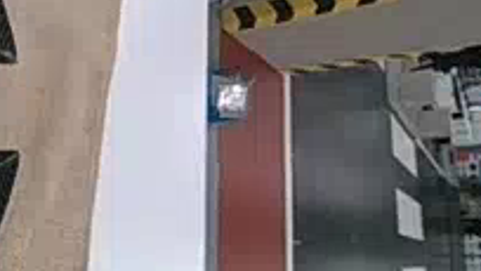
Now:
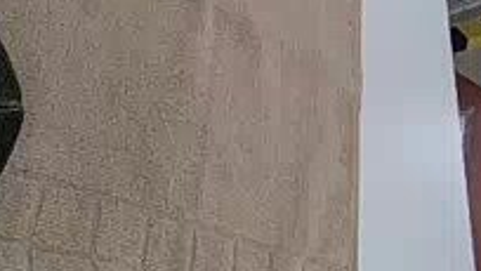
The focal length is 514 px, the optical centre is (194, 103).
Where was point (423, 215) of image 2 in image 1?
[164, 173]
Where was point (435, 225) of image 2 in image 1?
[174, 181]
